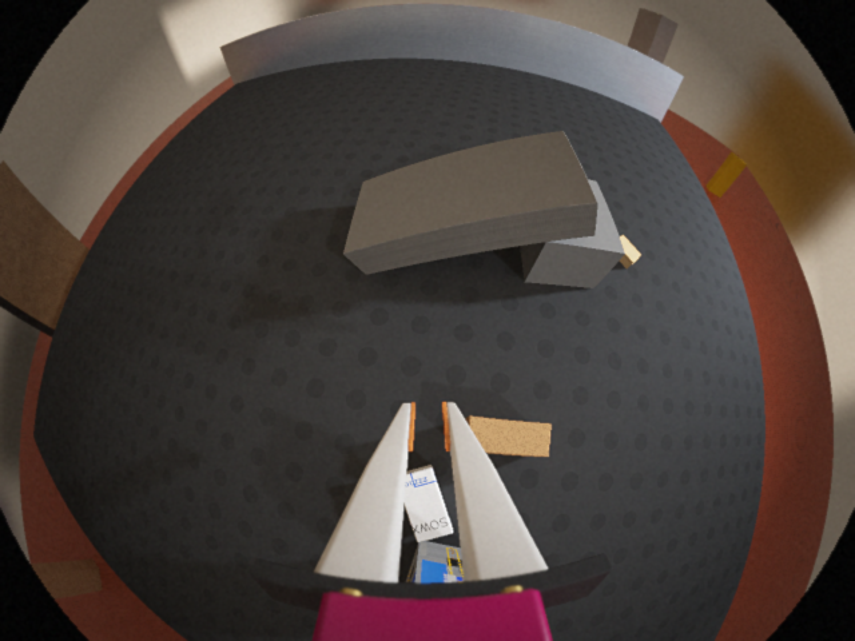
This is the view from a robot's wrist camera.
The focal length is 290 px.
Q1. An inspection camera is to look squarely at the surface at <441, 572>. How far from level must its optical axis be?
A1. 0°

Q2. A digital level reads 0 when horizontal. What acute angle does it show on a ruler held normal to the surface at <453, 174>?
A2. 67°

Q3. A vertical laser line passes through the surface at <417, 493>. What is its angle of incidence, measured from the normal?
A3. 0°

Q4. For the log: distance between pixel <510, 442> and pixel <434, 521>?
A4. 7.5 centimeters

